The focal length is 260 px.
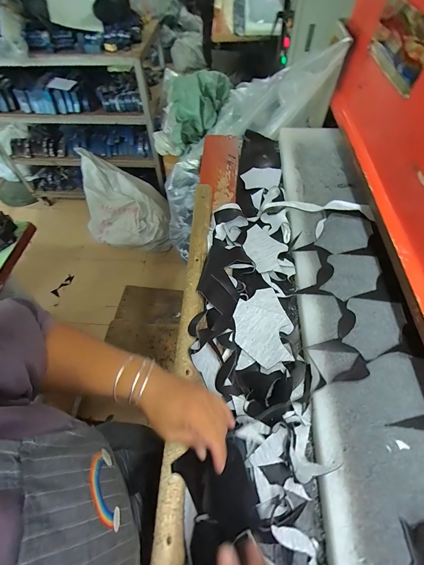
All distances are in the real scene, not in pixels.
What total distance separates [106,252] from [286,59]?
4.786 ft

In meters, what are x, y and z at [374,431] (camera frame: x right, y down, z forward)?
(0.245, 0.225, 0.395)

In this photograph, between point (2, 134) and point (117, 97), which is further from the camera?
point (2, 134)

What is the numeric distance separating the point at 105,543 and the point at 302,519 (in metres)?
0.290

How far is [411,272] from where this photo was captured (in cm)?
45.9

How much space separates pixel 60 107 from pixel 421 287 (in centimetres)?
169.4

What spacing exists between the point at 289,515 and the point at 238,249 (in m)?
0.461

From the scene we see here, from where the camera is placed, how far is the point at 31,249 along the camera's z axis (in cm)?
175.9

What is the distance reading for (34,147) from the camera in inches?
62.07

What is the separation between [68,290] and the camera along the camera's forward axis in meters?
1.703

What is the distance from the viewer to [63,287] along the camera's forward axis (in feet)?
5.490

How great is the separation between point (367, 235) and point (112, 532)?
2.174ft

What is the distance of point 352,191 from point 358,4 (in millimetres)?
516

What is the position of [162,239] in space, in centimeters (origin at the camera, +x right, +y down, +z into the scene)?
(-33.6, -29.5, 178.2)

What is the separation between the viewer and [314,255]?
0.573m

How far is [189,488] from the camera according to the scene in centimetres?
36.1

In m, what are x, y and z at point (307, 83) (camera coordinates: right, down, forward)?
(0.278, -0.579, 0.762)

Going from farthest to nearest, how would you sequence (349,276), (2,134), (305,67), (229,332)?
(2,134), (305,67), (349,276), (229,332)

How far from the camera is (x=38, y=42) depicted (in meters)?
1.023

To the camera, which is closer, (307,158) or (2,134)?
(307,158)

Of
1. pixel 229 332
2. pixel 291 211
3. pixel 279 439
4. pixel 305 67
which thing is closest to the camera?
pixel 279 439

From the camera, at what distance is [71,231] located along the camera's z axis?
1808 mm

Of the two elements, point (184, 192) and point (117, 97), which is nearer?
point (184, 192)
